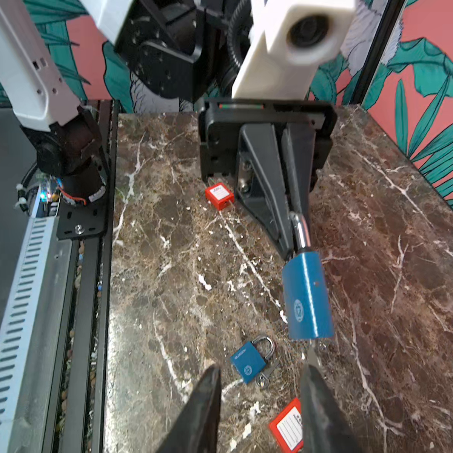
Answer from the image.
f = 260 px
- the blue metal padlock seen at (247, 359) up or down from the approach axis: Down.
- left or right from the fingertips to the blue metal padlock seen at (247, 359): Left.
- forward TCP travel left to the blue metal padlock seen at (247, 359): 17.2 centimeters.
